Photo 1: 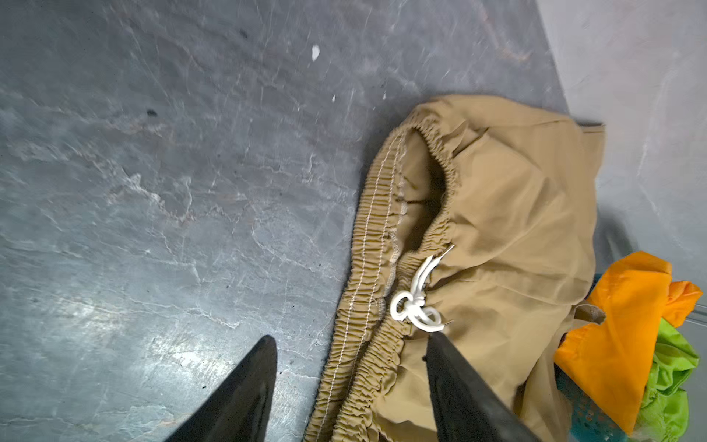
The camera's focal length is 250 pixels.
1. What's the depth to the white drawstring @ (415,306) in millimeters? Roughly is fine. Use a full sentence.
Relative to the camera, the white drawstring @ (415,306) sits at a depth of 233 mm.
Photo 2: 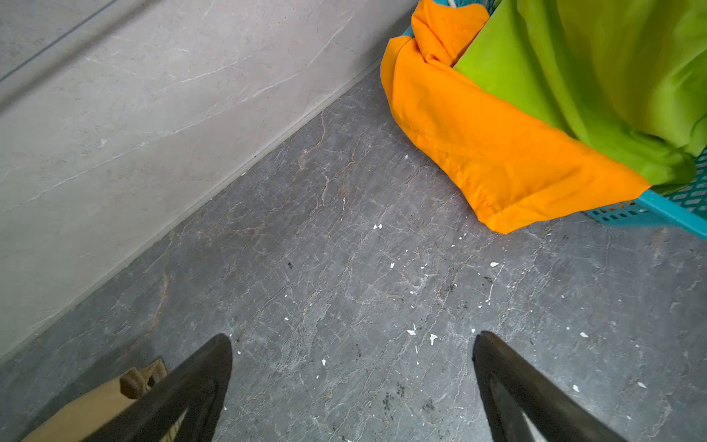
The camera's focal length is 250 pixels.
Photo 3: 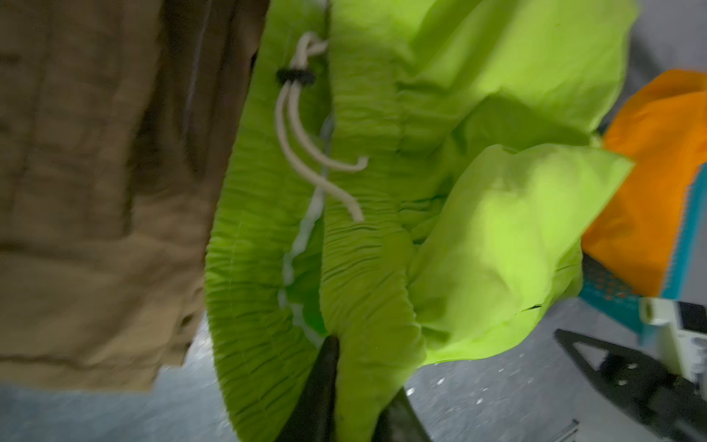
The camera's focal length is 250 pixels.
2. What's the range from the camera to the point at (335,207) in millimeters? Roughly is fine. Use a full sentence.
The scene depth at the point at (335,207) is 117 mm.
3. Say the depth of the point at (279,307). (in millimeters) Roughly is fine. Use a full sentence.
The range from the camera to the point at (279,307) is 131 mm.
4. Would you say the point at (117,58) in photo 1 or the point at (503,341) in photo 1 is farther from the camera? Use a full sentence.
Checking the point at (117,58) in photo 1 against the point at (503,341) in photo 1, the farther from the camera turns out to be the point at (503,341) in photo 1.
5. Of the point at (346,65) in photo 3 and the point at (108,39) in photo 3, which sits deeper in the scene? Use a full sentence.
Comparing the point at (108,39) in photo 3 and the point at (346,65) in photo 3, the more distant object is the point at (346,65) in photo 3.
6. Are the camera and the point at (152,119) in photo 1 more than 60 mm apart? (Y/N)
Y
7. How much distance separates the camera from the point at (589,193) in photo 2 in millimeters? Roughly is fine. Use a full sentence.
The point at (589,193) in photo 2 lies at roughly 217 mm from the camera.
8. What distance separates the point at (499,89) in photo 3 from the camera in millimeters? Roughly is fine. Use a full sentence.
The scene depth at the point at (499,89) in photo 3 is 184 mm.
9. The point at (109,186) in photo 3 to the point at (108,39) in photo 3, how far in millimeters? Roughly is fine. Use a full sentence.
Taking depth into account, the point at (109,186) in photo 3 and the point at (108,39) in photo 3 are 57 mm apart.
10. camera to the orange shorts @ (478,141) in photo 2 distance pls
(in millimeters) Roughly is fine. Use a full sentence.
The image puts the orange shorts @ (478,141) in photo 2 at a depth of 265 mm.
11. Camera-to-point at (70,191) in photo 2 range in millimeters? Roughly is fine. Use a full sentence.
Judging by eye, the point at (70,191) in photo 2 is 305 mm from the camera.
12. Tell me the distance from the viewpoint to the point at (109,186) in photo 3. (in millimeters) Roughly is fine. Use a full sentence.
The point at (109,186) in photo 3 has a depth from the camera of 112 mm.
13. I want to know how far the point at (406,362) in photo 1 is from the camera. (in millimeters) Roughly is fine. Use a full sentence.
The point at (406,362) in photo 1 lies at roughly 241 mm from the camera.
